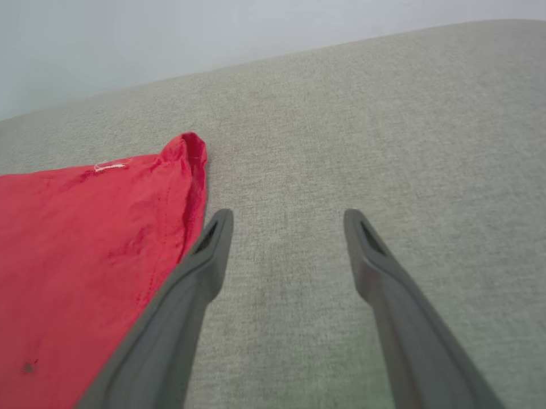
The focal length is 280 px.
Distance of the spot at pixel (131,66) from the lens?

48.3 cm

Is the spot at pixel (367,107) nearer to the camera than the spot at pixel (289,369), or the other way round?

the spot at pixel (289,369)

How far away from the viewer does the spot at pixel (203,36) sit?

44.4 cm

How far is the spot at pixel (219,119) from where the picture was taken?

24.1 cm

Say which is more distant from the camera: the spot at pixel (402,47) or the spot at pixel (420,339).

the spot at pixel (402,47)

